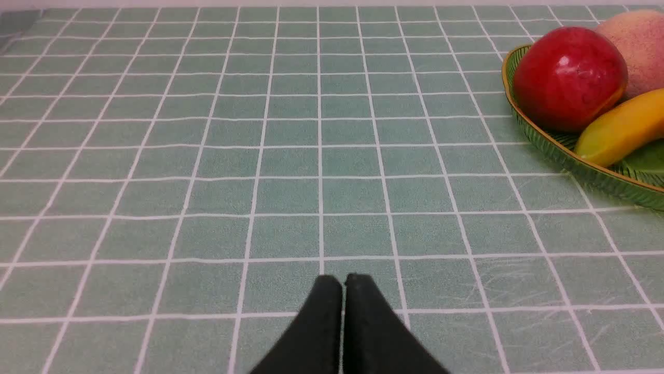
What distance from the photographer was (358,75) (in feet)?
1.562

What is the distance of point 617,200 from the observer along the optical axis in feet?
1.154

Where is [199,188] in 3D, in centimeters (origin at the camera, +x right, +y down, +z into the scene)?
(-10.2, -0.3, 35.5)

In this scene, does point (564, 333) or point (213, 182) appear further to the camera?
point (213, 182)

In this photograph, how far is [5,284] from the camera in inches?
11.48

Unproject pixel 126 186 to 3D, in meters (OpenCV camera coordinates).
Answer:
(-0.157, -0.005, 0.356)

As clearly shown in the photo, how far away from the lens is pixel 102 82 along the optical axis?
45.7 cm

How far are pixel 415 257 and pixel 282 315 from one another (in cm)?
9.5

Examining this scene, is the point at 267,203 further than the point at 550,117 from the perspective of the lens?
No

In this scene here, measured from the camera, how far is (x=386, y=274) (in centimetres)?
30.2

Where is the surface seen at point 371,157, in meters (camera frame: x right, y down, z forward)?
(0.031, -0.029, 0.386)

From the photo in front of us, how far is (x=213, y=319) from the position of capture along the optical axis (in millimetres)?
277

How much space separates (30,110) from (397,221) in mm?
343

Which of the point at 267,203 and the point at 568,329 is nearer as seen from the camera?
the point at 568,329

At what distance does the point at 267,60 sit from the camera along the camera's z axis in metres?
0.495

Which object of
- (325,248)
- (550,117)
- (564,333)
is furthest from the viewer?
(550,117)

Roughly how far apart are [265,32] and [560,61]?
319 millimetres

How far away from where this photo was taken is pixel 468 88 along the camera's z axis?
0.462 meters

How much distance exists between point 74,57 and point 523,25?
1.656 ft

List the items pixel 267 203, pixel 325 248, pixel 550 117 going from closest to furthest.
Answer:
pixel 325 248 < pixel 267 203 < pixel 550 117

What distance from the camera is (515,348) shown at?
0.266 m

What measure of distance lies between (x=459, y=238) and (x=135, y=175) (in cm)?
24.9

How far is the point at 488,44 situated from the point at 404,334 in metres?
0.506
